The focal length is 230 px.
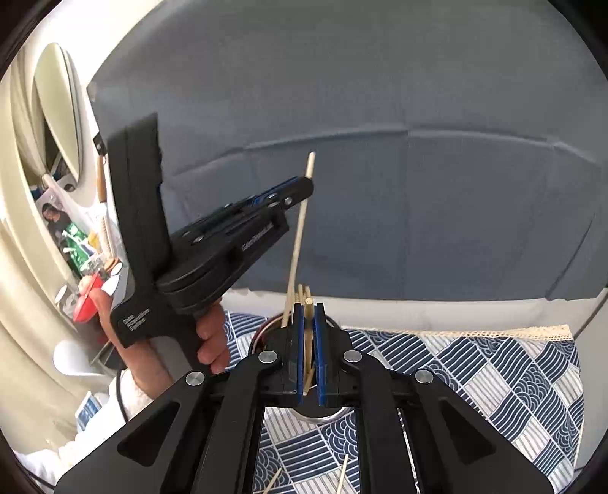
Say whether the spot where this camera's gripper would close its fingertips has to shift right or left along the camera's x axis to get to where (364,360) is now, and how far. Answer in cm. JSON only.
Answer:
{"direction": "right", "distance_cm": 2.1}

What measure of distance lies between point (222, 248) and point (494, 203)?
1.041 ft

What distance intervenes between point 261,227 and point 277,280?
1.151ft

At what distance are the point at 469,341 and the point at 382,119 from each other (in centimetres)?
36.9

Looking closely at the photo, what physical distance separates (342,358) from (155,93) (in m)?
0.419

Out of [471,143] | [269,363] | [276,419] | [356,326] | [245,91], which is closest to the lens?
[269,363]

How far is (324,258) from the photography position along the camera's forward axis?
0.387 m

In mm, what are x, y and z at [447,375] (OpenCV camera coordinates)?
(231, 194, 281)

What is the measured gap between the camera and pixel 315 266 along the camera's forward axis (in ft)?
1.335

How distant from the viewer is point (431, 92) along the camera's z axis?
0.572 feet

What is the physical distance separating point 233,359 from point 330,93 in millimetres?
458

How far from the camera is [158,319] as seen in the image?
103mm

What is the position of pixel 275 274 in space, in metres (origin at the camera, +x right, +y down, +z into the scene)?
(-0.054, 0.042, 0.460)

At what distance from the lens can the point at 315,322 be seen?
105 millimetres

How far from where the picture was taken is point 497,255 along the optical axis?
27.1 cm

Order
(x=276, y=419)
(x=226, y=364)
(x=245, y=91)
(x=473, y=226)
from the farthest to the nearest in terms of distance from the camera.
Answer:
(x=276, y=419) > (x=473, y=226) > (x=245, y=91) > (x=226, y=364)

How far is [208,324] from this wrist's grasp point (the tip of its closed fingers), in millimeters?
65

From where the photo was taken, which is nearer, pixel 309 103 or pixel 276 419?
pixel 309 103

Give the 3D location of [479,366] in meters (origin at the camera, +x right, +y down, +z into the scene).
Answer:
(0.290, 0.186, 0.267)

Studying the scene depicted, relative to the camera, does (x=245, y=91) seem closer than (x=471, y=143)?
No

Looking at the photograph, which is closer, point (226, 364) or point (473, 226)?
point (226, 364)

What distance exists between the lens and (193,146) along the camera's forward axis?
0.306 meters

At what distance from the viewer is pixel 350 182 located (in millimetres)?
281

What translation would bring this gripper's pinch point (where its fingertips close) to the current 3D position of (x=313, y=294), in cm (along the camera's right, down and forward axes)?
(2.2, 4.8, 34.2)

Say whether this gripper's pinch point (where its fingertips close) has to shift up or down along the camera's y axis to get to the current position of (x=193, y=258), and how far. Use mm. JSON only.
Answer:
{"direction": "up", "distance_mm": 34}

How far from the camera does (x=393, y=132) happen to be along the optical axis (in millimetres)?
220
